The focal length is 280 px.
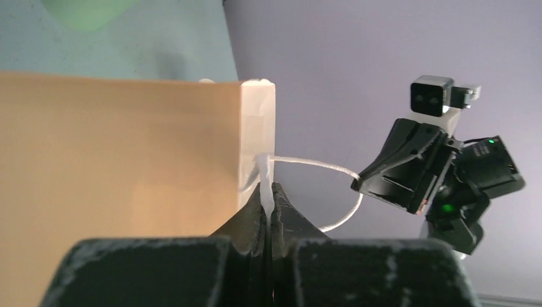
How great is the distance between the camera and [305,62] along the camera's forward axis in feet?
2.749

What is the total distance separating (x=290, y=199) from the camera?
0.957m

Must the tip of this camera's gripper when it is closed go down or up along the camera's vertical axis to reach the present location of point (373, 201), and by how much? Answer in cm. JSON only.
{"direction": "down", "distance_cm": 12.2}

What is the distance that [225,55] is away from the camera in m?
0.838

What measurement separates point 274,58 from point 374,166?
68.7 cm

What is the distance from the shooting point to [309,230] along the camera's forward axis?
0.082m

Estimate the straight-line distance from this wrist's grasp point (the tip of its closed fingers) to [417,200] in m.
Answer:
0.223

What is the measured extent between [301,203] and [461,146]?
672mm

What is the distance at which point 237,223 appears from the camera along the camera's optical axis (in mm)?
88

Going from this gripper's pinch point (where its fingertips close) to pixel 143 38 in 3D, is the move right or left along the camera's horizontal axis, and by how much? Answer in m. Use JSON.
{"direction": "left", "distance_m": 0.278}

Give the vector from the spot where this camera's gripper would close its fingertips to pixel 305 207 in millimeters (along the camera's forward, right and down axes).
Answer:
(784, 113, 162)

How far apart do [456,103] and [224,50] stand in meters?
0.681

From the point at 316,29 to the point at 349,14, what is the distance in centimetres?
10.2

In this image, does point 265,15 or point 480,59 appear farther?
point 265,15

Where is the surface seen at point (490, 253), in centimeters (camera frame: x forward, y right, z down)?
(72.0, 57.7, 26.2)

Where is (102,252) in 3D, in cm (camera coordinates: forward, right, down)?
(3.3, -2.1, 1.2)

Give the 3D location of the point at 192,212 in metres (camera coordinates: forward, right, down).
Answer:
(0.165, -0.048, 0.034)

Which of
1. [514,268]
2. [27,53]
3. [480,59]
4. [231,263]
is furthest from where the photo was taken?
[514,268]

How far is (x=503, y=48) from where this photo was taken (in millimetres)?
619

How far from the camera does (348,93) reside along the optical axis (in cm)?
79.7

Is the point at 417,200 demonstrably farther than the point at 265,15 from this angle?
No

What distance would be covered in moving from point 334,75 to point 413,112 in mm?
493

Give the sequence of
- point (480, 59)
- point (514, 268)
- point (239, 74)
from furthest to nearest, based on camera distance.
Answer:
1. point (239, 74)
2. point (514, 268)
3. point (480, 59)

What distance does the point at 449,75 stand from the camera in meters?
0.676

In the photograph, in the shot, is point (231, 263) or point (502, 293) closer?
point (231, 263)

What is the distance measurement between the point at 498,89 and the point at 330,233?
596 millimetres

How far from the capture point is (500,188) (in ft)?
1.099
